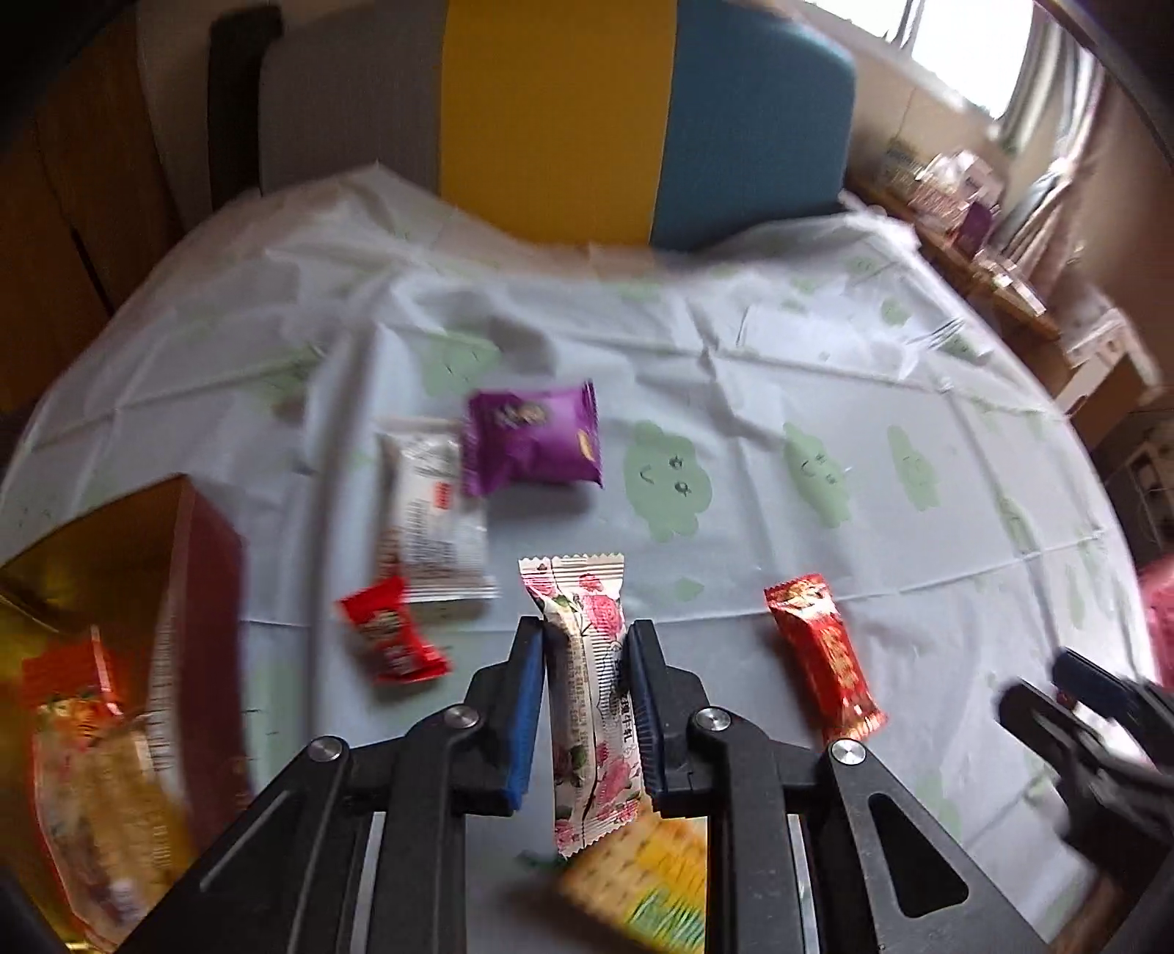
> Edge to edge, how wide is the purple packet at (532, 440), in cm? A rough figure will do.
4
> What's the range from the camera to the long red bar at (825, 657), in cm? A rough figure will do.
16
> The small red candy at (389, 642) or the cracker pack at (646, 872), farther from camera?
small red candy
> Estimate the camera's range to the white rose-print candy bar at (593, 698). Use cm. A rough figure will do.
10
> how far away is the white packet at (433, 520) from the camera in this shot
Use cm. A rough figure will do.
18
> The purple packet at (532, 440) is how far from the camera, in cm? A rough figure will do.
19
